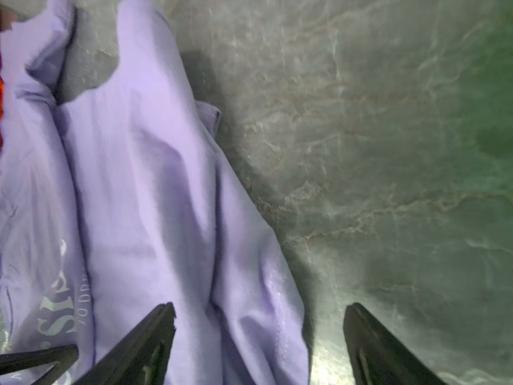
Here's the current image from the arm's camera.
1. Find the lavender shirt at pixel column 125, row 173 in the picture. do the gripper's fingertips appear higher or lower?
In the picture, the gripper's fingertips appear lower than the lavender shirt at pixel column 125, row 173.
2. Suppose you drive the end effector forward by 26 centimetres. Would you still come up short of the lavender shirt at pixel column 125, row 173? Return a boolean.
false
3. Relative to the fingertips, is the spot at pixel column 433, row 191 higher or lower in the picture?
In the picture, the spot at pixel column 433, row 191 appears higher than the fingertips.
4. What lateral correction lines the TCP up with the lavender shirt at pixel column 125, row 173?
About 11.5 centimetres to the left, I think.
